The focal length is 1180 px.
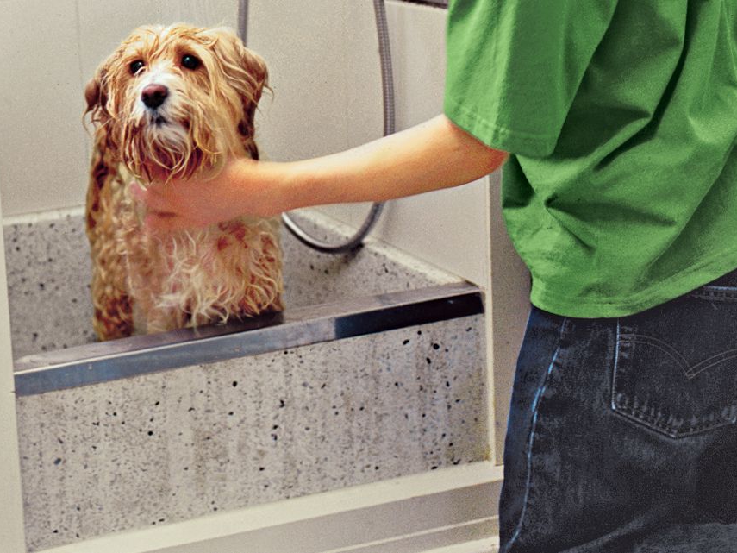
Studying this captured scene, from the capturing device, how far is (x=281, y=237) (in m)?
1.72

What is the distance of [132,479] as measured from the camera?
60.7 inches

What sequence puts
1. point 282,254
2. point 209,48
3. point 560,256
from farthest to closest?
1. point 282,254
2. point 209,48
3. point 560,256

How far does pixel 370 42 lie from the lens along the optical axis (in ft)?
5.99

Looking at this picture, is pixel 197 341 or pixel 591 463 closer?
pixel 591 463

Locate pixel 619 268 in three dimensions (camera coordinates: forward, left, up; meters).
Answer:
(1.13, -0.24, 0.01)

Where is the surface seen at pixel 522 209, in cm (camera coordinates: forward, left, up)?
(120, -16, 7)

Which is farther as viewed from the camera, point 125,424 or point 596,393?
point 125,424

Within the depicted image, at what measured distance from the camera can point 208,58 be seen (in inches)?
56.8

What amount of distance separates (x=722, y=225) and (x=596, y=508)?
12.6 inches

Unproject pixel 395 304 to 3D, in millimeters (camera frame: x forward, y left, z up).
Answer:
(1680, -38, -39)

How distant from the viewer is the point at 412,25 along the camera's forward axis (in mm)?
1766

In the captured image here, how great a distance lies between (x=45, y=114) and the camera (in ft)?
6.08

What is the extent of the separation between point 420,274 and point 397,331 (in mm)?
181

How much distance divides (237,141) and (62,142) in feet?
1.62

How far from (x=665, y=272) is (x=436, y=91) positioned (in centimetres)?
68

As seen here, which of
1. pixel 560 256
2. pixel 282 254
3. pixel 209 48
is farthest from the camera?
pixel 282 254

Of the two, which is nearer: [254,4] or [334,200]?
[334,200]

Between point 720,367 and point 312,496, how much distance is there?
68 cm

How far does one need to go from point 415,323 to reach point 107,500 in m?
0.49

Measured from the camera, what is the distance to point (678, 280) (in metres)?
1.15

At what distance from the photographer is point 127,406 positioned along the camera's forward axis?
1.52m

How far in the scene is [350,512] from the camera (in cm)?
166
